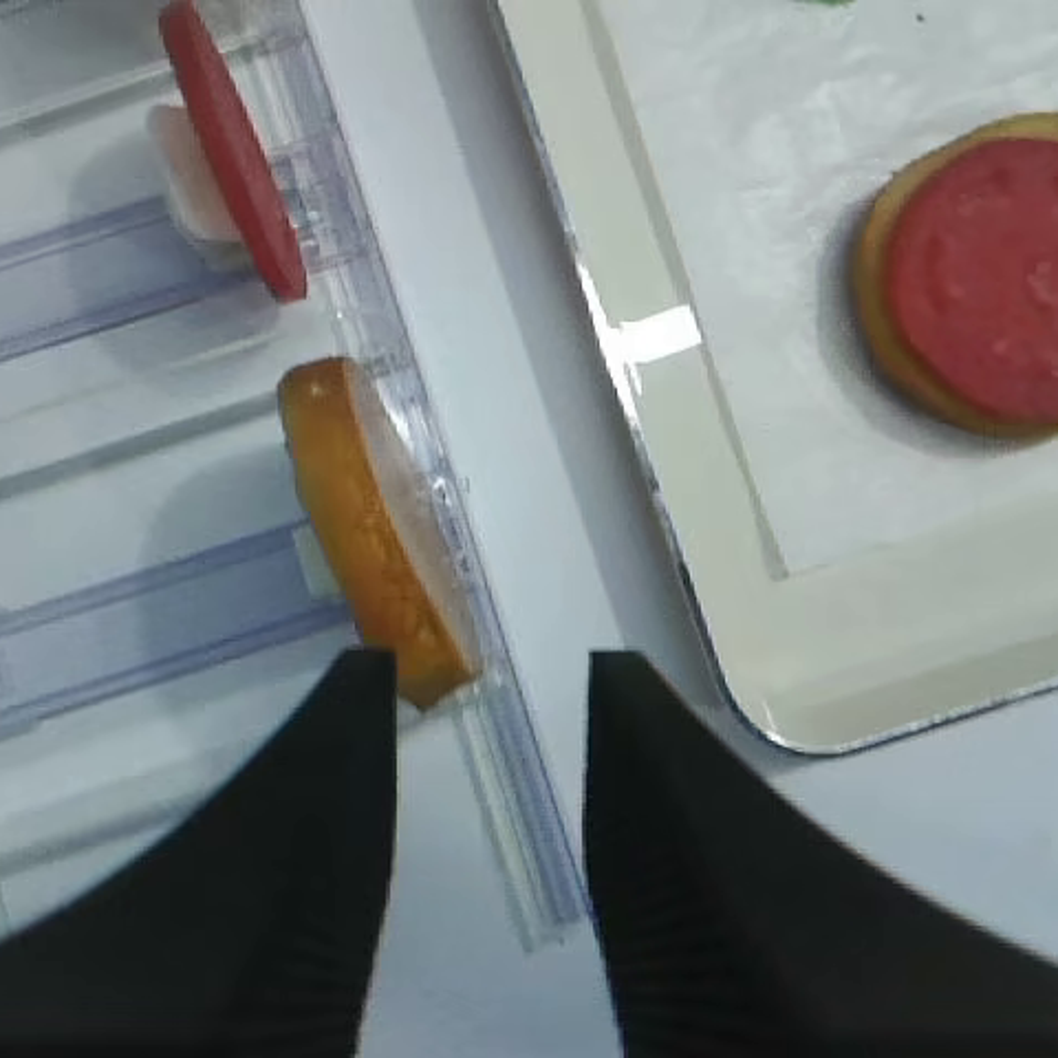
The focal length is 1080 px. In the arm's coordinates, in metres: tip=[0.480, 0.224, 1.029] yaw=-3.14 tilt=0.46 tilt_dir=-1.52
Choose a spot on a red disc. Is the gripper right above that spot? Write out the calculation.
Red disc: at (1039, 296)
Going straight down, the gripper lands at: (504, 626)
Gap right in the image ≈ 0.153 m
Gap up in the image ≈ 0.094 m
Image right, in the arm's axes = (cos(yaw), sin(yaw)) = (cos(-3.14), sin(-3.14)) = (-1.000, -0.002)
Image up, in the arm's axes = (-sin(yaw), cos(yaw)) = (0.002, -1.000)
Move = gap right · image right + gap up · image up = 0.153 · (-1.000, -0.002) + 0.094 · (0.002, -1.000) = (-0.153, -0.094) m
New position = tip + move = (0.480, 0.224) + (-0.153, -0.094) = (0.327, 0.130) m
Distance to move = √((-0.153)² + (-0.094)²) = 0.180 m
Lined up (within 0.02 m)? 0.180 ≥ 0.02, so no
